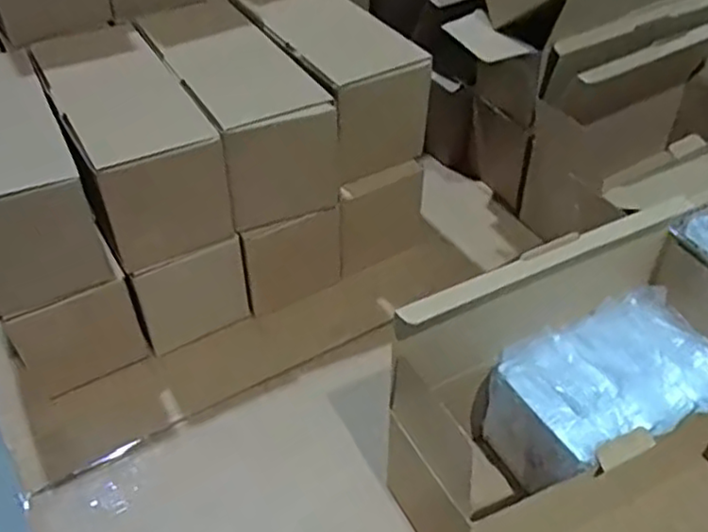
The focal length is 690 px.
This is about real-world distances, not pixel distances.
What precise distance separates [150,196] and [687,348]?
0.382m

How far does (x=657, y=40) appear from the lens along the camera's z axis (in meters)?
0.617

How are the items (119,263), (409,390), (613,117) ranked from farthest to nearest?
1. (613,117)
2. (119,263)
3. (409,390)

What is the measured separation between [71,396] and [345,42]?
1.493 ft

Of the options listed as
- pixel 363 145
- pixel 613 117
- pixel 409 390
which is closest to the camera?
pixel 409 390

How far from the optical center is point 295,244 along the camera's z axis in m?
0.596

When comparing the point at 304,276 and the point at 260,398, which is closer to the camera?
the point at 260,398

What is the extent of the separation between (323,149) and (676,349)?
0.296 m

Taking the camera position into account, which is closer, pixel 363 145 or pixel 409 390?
pixel 409 390

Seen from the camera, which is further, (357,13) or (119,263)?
(357,13)

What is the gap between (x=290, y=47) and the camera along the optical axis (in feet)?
1.947

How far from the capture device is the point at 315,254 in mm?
613

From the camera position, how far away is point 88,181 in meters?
0.460

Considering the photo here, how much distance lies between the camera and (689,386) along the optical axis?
0.430m

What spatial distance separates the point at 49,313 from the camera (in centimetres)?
50.0

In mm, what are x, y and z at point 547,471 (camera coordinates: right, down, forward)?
(123, 131, 435)

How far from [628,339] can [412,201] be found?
0.883 ft

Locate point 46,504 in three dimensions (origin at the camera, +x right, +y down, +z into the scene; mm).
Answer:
(-220, 170, 480)

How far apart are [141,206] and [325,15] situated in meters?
0.323

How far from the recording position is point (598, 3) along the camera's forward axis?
0.588 meters

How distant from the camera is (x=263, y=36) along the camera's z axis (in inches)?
23.96

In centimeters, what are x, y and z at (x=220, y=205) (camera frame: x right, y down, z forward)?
(-10.4, -4.7, 53.3)

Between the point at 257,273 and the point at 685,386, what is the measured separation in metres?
0.341
